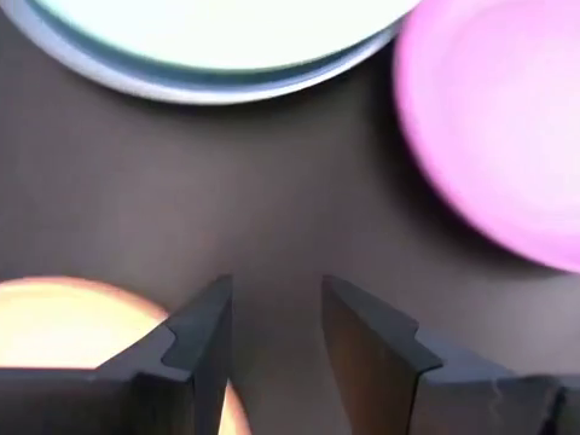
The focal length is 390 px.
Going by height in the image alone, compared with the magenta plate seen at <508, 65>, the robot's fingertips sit lower.
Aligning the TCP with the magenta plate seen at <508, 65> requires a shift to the right.
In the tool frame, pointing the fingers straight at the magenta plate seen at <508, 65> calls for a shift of 14.7 centimeters to the right and 6.4 centimeters up.
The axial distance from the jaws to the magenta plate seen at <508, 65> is 14.8 centimeters.
